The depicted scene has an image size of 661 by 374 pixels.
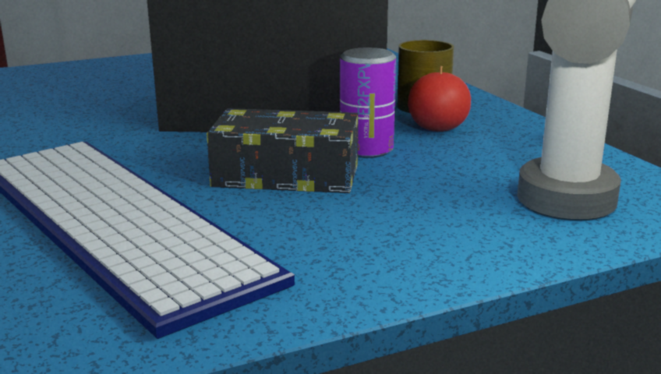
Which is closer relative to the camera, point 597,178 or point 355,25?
point 597,178

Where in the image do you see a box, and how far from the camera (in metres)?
(284, 150), 0.862 metres

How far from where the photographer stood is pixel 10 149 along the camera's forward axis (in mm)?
1004

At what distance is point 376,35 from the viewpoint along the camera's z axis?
3.279 ft

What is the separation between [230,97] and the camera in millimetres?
1043

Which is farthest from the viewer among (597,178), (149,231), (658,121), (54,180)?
(658,121)

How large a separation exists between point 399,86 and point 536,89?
6.873 ft

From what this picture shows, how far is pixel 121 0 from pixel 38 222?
3942mm

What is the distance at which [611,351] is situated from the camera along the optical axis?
7.258 ft

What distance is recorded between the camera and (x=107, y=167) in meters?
0.899

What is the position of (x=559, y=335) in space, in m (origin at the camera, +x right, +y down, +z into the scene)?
(0.652, 0.423, 2.288)

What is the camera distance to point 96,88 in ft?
4.142

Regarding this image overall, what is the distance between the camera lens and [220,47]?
101.8 centimetres

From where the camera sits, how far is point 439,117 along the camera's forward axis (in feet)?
3.358

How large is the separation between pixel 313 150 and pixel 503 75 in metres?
3.262

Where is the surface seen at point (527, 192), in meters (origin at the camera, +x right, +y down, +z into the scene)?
(0.202, 0.005, 0.823)

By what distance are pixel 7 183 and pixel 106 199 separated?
130mm

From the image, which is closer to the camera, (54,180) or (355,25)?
(54,180)
